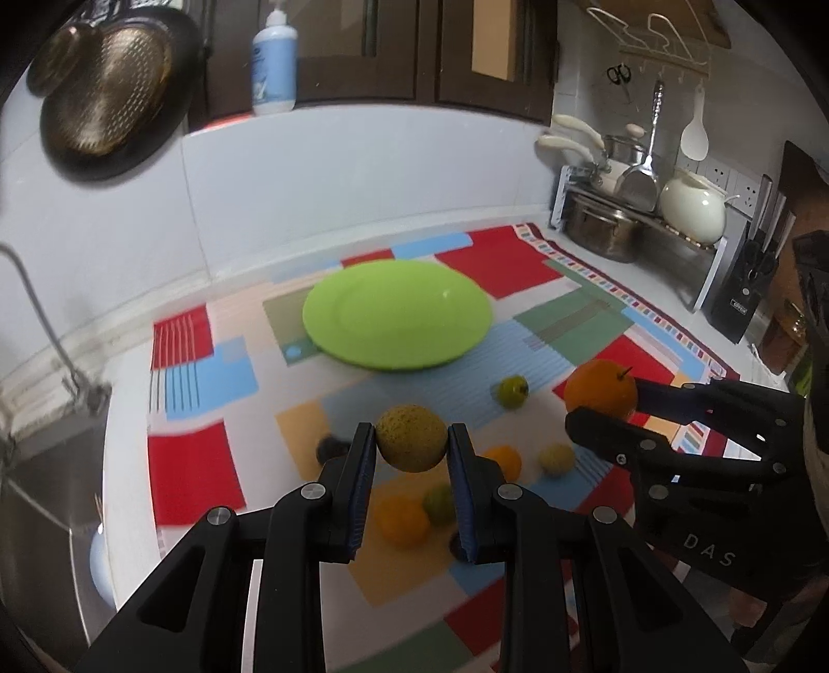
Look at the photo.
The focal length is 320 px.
> Toward the green plate at (387,314), how far does the small brownish-yellow fruit at (410,433) need to go in each camera direction: left/right, up/down, forward/back?
[A] 2.7 cm left, then 7.2 cm up, then 26.5 cm forward
[B] 2.7 cm right, then 7.2 cm up, then 26.5 cm forward
[C] 2.7 cm right, then 7.2 cm down, then 26.5 cm forward
[D] 2.7 cm left, then 7.2 cm down, then 26.5 cm forward
[A] 2.7 cm left, then 7.2 cm up, then 26.5 cm forward
> camera frame: the location of the green fruit at (439,503) relative to the small brownish-yellow fruit at (410,433), as left/right, up/down, forward/back distances?
[A] 1.9 cm right, then 7.0 cm down, then 8.3 cm forward
[B] 1.9 cm right, then 7.0 cm up, then 8.3 cm forward
[A] 1.9 cm right, then 7.0 cm down, then 8.3 cm forward
> Is the small brownish-yellow fruit at (410,433) narrow enough relative to a 1 cm gripper opening?
[A] No
[B] Yes
[A] No
